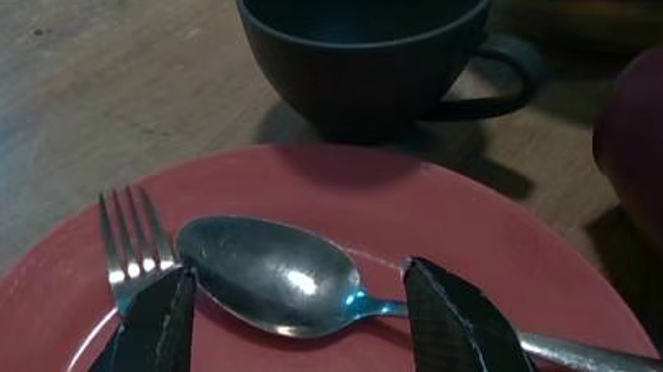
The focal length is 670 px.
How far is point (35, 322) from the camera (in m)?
0.230
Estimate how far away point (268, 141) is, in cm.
29.3
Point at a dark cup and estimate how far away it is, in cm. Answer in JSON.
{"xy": [340, 17], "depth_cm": 29.7}
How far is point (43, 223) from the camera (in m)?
0.277
